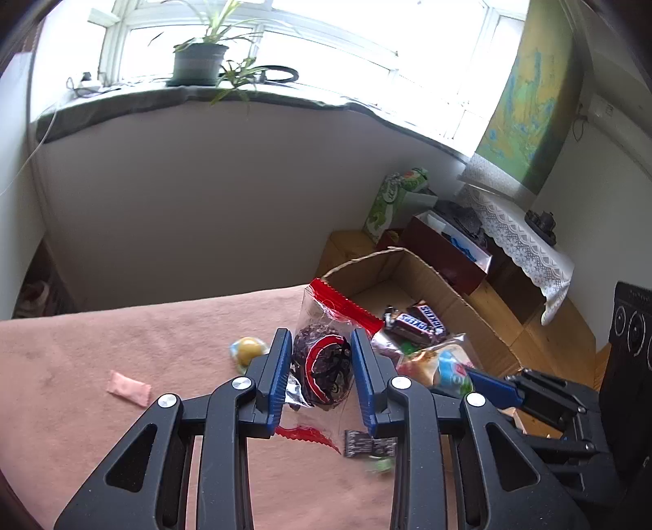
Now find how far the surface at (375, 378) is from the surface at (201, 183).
Approximately 64.1 cm.
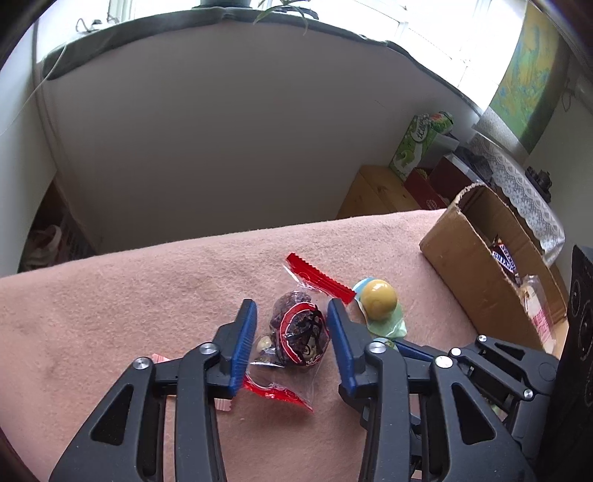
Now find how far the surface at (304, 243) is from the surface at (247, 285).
Approximately 5.7 cm.
